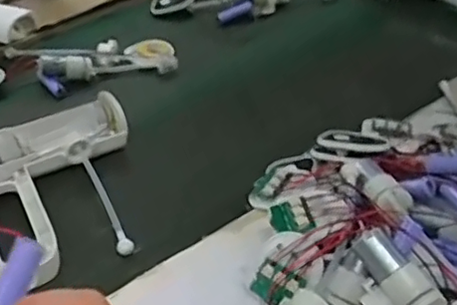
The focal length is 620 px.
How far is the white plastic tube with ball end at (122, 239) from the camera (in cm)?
56.8
